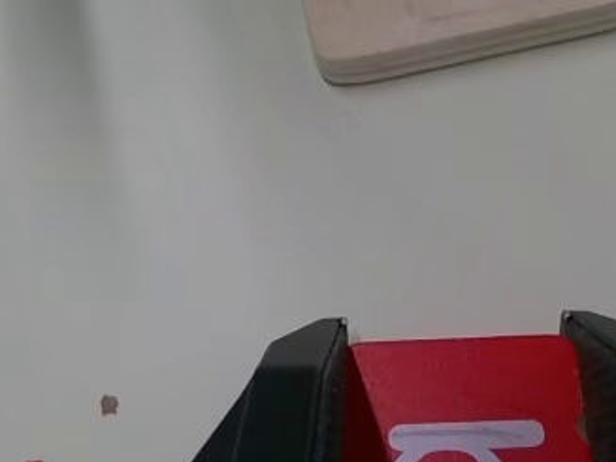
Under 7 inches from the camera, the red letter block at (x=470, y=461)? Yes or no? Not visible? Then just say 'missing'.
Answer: yes
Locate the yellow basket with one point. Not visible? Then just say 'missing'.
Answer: missing
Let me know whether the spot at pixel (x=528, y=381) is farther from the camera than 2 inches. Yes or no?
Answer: yes
